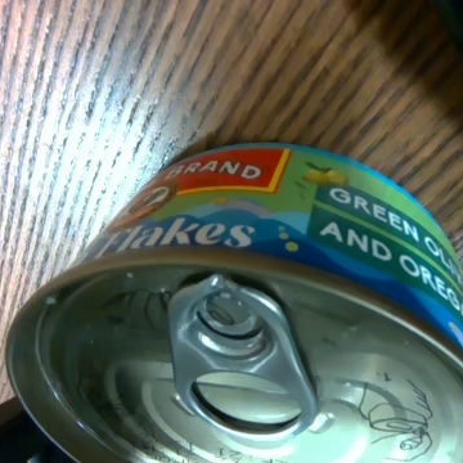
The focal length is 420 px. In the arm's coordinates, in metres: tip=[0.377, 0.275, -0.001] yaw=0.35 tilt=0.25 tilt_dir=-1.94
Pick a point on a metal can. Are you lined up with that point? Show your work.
Metal can: at (246, 333)
Spot straight below the gripper: (301, 351)
Error right in the image ≈ -0.002 m
Error up in the image ≈ 0.041 m
Image right, in the arm's axes = (cos(yaw), sin(yaw)) = (cos(0.35), sin(0.35)) = (0.939, 0.343)
Image up, in the arm's axes = (-sin(yaw), cos(yaw)) = (-0.343, 0.939)
Move = error right · image right + error up · image up = -0.002 · (0.939, 0.343) + 0.041 · (-0.343, 0.939) = (-0.016, 0.038) m
Target = tip + move = (0.377, 0.275) + (-0.016, 0.038) = (0.361, 0.313) m
Length of the move = √((-0.016)² + 0.038²) = 0.041 m
Lined up (within 0.02 m)? 0.041 ≥ 0.02, so no
